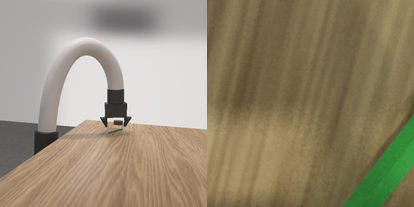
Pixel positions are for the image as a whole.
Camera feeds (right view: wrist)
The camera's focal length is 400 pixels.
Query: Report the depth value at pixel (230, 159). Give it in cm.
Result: 9cm
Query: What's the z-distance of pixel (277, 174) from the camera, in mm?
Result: 94mm
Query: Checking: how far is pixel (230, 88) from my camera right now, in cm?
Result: 9cm
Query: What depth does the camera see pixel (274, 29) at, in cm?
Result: 9cm
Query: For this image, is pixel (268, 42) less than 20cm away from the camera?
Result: Yes
